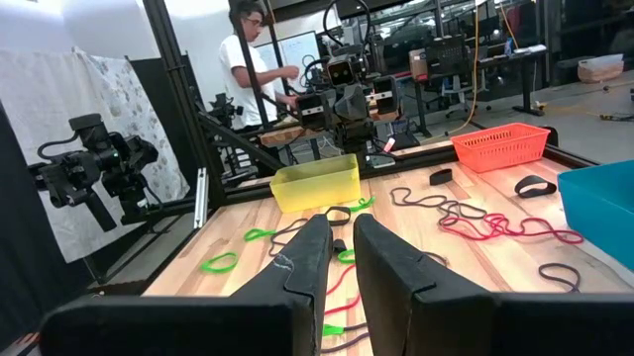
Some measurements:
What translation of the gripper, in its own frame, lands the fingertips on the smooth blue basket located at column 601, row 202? Right 28.4 cm, down 8.6 cm and forward 20.3 cm
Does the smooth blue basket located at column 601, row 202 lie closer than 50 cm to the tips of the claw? Yes
